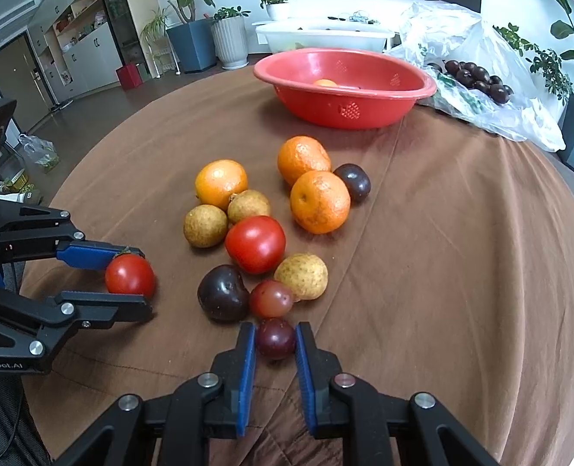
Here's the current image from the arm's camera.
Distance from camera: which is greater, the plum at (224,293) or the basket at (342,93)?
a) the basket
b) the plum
a) the basket
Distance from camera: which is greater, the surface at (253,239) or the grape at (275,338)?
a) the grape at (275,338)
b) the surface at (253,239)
b) the surface at (253,239)
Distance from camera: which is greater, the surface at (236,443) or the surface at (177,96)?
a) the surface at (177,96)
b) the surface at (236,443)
a) the surface at (177,96)
